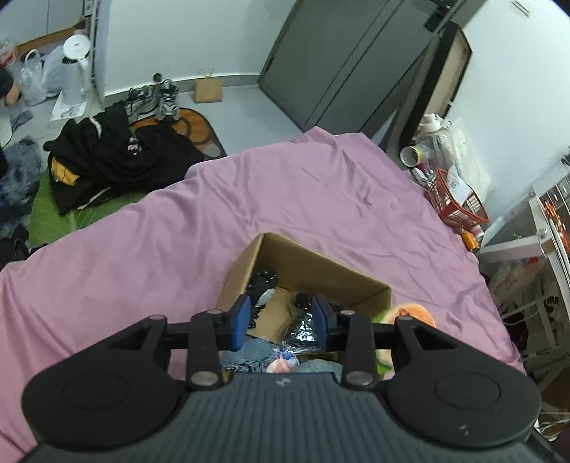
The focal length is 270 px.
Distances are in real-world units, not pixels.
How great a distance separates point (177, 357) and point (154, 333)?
0.19 meters

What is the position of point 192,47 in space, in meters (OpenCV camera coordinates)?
(-0.414, -0.870, 0.937)

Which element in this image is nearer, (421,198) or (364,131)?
(421,198)

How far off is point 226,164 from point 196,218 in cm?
12.2

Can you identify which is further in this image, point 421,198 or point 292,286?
point 421,198

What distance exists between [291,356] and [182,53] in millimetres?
1266

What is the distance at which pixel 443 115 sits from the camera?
2.670 feet

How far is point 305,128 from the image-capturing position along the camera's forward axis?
1.31 meters

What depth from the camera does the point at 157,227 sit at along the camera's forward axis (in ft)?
0.95

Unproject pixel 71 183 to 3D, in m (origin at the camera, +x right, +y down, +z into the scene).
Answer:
(-0.619, -0.156, 0.584)

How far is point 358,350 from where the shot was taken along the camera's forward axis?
0.07 metres

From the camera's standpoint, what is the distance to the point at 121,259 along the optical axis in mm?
257

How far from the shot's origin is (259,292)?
0.26 meters

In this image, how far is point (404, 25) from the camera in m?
0.73

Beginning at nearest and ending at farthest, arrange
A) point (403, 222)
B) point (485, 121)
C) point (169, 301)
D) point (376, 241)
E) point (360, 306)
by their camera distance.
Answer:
point (169, 301)
point (360, 306)
point (376, 241)
point (403, 222)
point (485, 121)

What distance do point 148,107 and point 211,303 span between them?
1.04m

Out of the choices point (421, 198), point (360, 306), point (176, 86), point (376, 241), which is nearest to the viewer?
point (360, 306)

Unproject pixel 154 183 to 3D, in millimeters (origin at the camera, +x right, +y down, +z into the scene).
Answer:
(-400, -167, 755)

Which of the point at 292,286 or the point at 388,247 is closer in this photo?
the point at 292,286

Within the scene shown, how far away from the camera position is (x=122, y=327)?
22.6cm

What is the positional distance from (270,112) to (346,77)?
0.45 m

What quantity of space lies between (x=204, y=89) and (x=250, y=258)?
47.44 inches

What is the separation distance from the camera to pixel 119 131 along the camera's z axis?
683 millimetres
